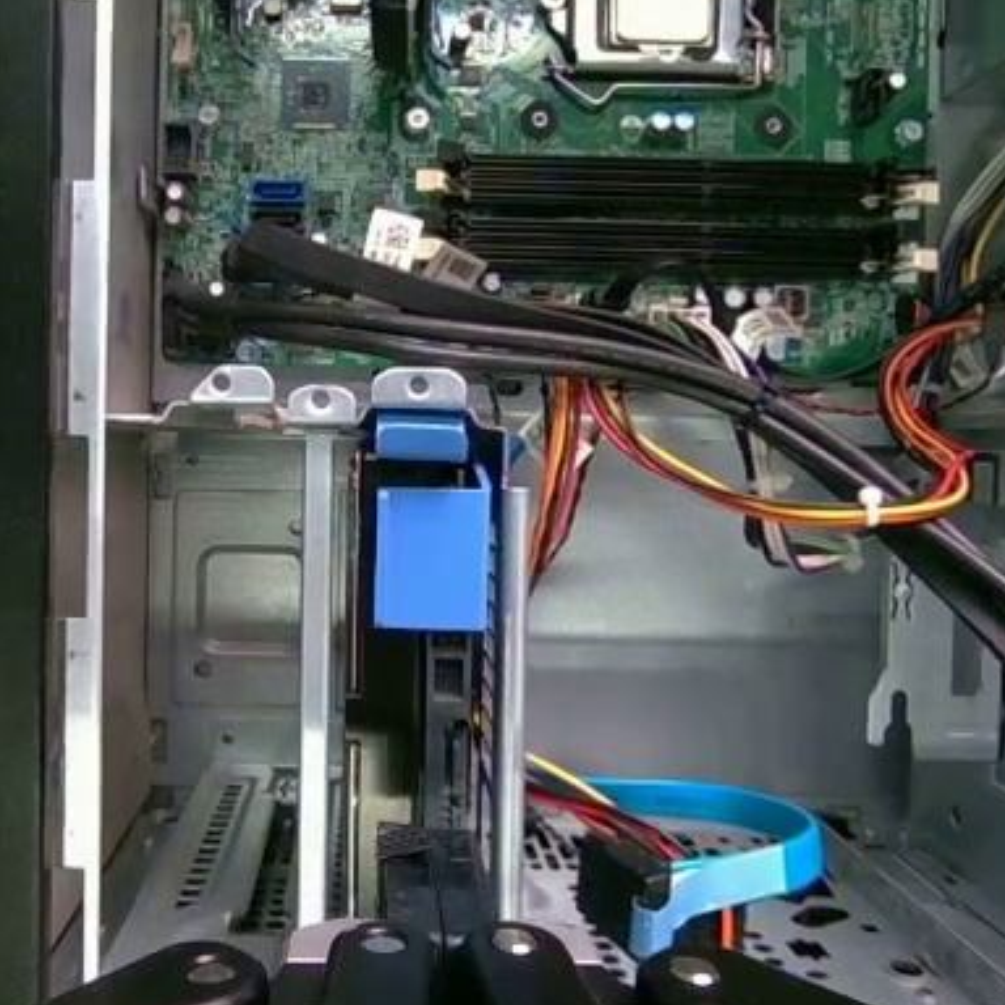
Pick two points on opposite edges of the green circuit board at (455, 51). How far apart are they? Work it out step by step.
Real size ≈ 24.1 cm
Edge pixels: (168, 51), (927, 51)
Apparent size = 927 - 168 = 759 px
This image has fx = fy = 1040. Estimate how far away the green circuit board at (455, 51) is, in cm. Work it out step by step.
Depth = focal length * real size / apparent size = 1040 * 24.1 / 759 = 33.0 cm
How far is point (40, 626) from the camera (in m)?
0.174
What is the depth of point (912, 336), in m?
0.302
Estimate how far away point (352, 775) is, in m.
0.194
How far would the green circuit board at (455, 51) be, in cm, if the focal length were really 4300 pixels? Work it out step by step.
Depth = focal length * real size / apparent size = 4300 * 24.1 / 759 = 136.5 cm
